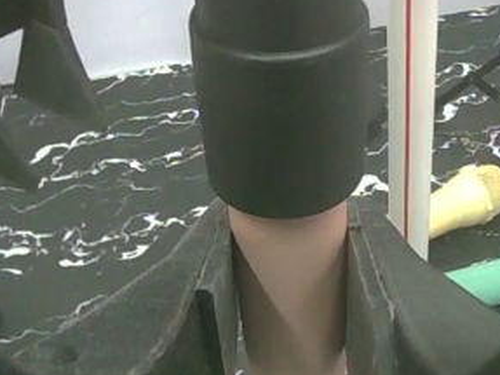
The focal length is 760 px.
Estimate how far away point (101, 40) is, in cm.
89.2
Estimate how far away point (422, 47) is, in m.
0.379
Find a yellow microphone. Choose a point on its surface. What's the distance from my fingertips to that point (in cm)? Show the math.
Where the fingertips would meet: pixel (294, 207), depth ~ 14.9 cm
Yellow microphone: pixel (474, 197), depth ~ 64.0 cm
Forward = object depth - fingertip depth = 64.0 - 14.9 = 49.1 cm
Right of the fingertips ~ 14.6 cm
Down from the fingertips ~ 5.5 cm
Total distance = sqrt(forward**2 + right**2 + down**2) = sqrt(49.1**2 + 14.6**2 + 5.5**2) = 51.5 cm
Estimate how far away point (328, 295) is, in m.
0.122
